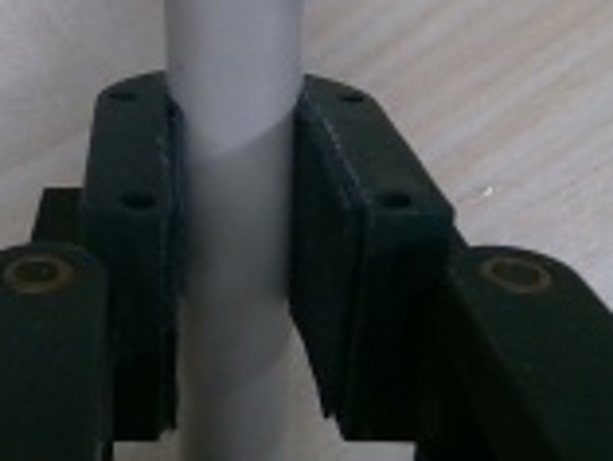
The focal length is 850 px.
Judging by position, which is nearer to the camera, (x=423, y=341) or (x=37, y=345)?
(x=37, y=345)

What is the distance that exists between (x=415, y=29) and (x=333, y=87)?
3.6 cm

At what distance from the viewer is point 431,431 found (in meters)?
0.085

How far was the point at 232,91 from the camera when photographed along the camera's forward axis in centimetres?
9.0

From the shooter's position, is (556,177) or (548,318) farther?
(556,177)

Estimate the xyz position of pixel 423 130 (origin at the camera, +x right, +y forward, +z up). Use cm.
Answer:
(1.7, 13.2, 1.5)

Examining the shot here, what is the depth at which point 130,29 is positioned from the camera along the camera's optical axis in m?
0.124

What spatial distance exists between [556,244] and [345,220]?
0.206 ft

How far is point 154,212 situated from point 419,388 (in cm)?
3.1

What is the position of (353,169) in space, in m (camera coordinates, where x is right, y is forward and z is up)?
(0.004, 0.086, 0.006)

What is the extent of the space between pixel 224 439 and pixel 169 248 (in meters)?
0.031

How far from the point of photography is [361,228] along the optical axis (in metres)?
0.082

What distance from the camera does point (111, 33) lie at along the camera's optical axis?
12.3 cm

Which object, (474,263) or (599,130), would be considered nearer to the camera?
(474,263)

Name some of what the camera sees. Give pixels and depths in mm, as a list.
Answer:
- pale spoon handle [236,72]: 89 mm

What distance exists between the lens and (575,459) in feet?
0.197

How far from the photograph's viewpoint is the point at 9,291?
70 millimetres

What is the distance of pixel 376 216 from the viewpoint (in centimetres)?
8.0
